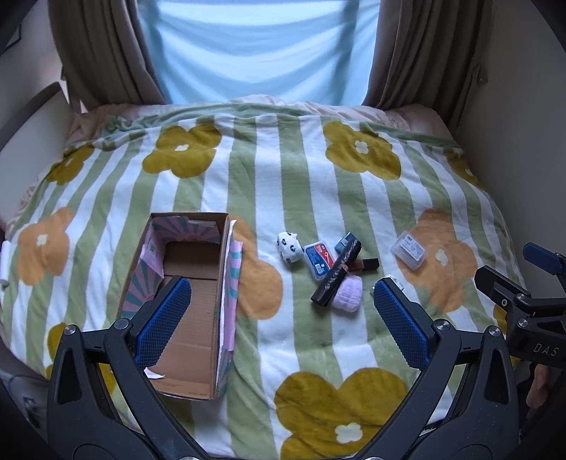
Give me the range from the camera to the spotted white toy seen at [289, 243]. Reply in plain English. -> From the viewpoint of this photo, the spotted white toy seen at [289, 243] is 431 millimeters away.
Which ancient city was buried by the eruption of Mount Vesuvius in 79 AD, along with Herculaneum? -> Pompeii
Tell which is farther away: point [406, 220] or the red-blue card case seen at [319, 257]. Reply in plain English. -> Depth comparison of point [406, 220] and the red-blue card case seen at [319, 257]: the farther is point [406, 220].
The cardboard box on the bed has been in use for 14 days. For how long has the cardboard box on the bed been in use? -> 14 days
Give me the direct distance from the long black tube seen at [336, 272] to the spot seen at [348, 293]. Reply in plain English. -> A string stretched from the long black tube seen at [336, 272] to the spot seen at [348, 293] would measure 45 millimeters.
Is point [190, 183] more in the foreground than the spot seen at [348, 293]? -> no
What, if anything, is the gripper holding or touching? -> The gripper does not appear to be holding any object.
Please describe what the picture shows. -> An open gripper with blue pads is positioned above a bed with striped, floral bedding, on which lie an open cardboard box and several small objects.
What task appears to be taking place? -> Possibly packing small items into a box
